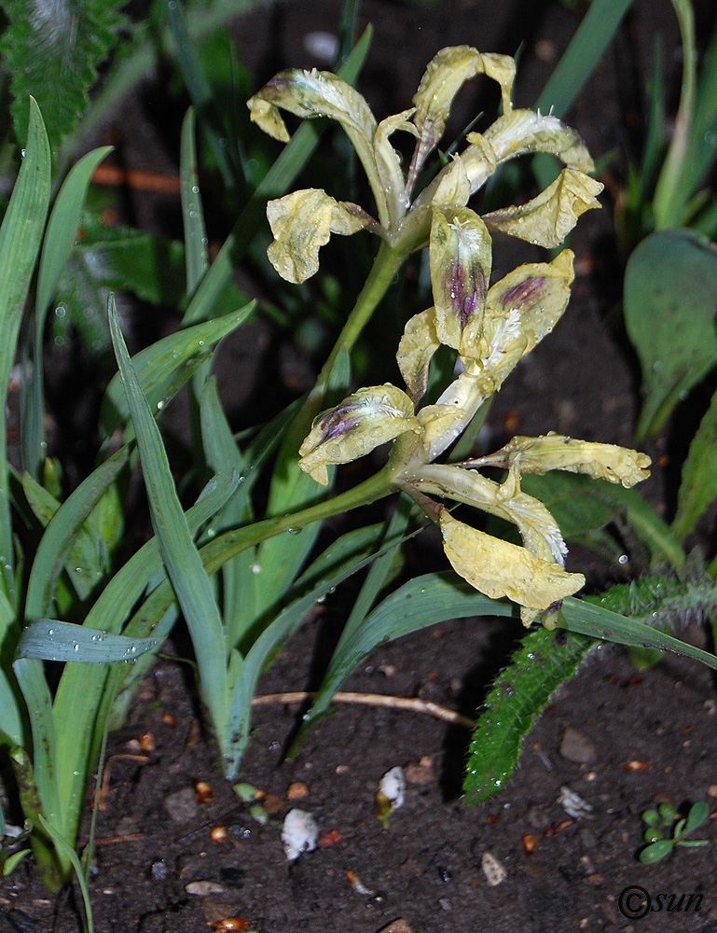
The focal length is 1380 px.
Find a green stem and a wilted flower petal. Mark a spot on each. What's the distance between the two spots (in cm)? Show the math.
Green stem: at (296, 520), depth ≈ 29.4 cm
Wilted flower petal: at (570, 459), depth ≈ 29.1 cm
Gap across the image ≈ 5.9 cm
Depth gap = 29.4 - 29.1 = 0.3 cm
Distance = √(gap across the image² + depth gap²) = √(5.9² + 0.3²) = 5.9 cm
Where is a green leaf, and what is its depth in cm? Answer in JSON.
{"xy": [176, 544], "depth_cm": 29.2}
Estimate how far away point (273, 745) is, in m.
0.372
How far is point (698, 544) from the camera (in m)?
0.429
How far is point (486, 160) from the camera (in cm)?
31.1
